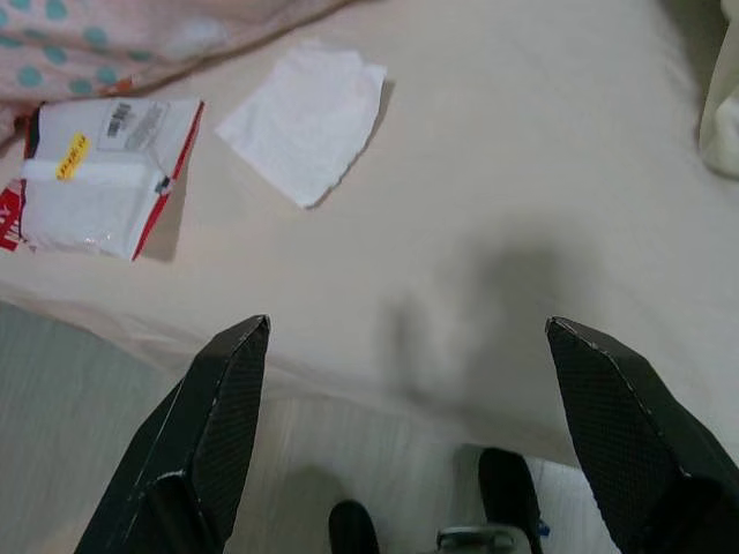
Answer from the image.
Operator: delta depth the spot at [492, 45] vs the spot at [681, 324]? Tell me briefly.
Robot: Roughly 61mm farther from the camera.
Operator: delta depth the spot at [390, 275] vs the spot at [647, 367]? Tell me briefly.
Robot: Roughly 215mm farther from the camera.
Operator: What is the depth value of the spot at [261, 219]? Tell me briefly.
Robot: Depth: 329mm.
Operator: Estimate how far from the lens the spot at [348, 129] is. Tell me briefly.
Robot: 327mm, roughly.
